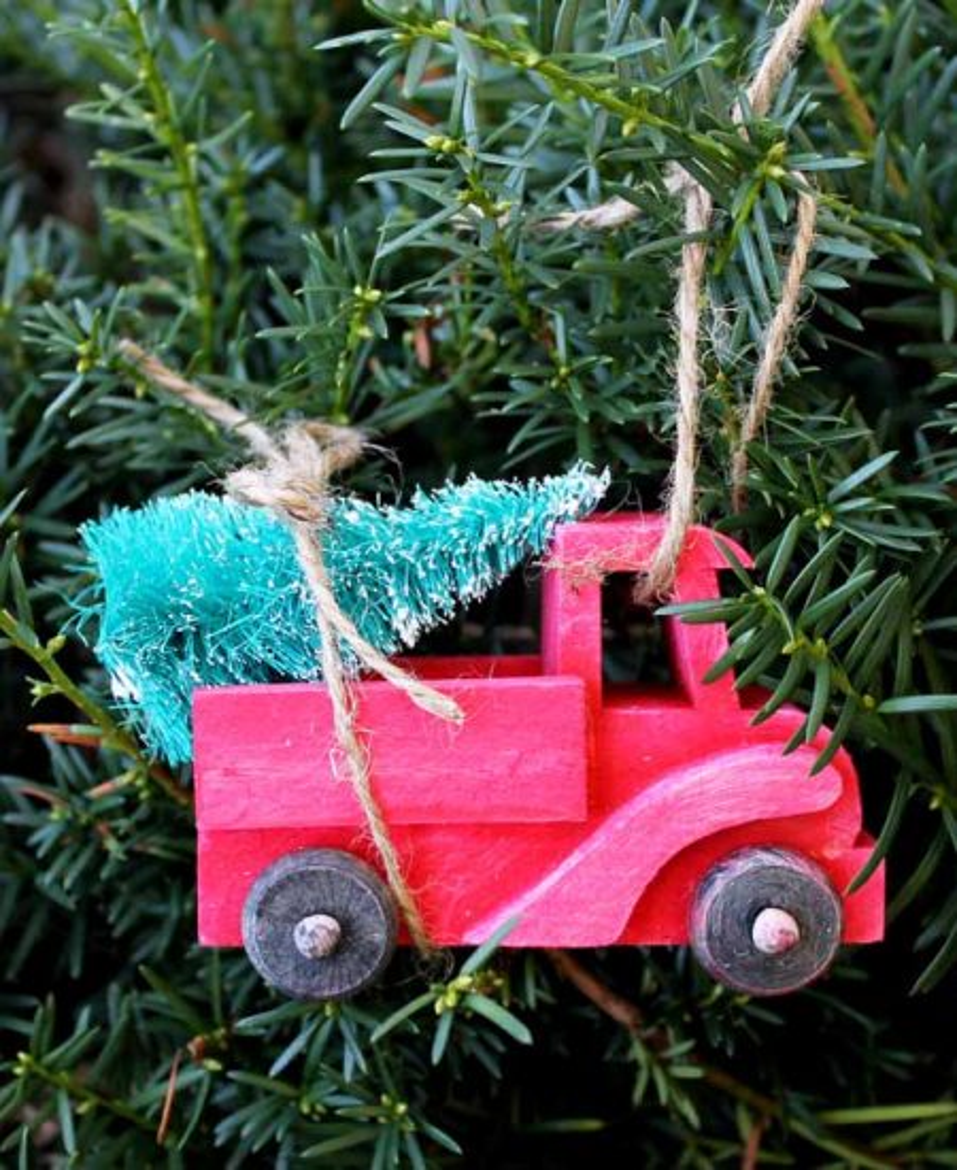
**Question:** Guess how far the red wooden toy truck is from the lens.
a) 606 mm
b) 1243 mm
c) 295 mm
**Answer:** c

**Question:** Please report the distance between the lens and the turquoise bottle brush tree @ 260,592.
a) 300 mm
b) 208 mm
**Answer:** a

**Question:** Distance of the black wooden wheel @ 320,924 from the lens?
a) 207 mm
b) 147 mm
c) 292 mm
**Answer:** c

**Question:** Is the truck fender less than 700 mm from the camera?
a) Yes
b) No
**Answer:** a

**Question:** Quick one: depth of point 456,520?
a) 187 mm
b) 297 mm
c) 473 mm
**Answer:** b

